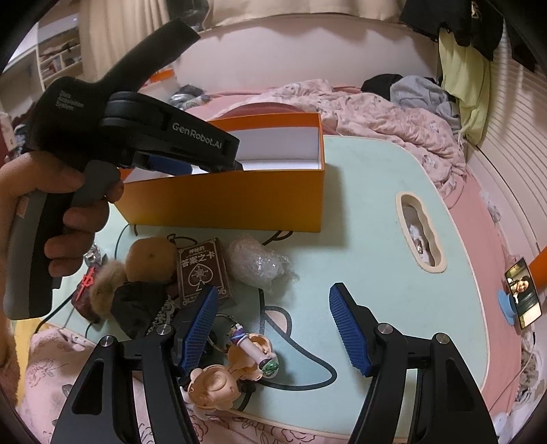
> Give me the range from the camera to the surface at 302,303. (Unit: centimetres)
14.7 cm
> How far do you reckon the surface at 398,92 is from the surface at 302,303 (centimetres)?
117.0 cm
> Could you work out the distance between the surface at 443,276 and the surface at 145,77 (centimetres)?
26.1 cm
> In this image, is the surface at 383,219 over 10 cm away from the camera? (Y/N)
Y
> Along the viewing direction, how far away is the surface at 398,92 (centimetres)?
76.1 cm
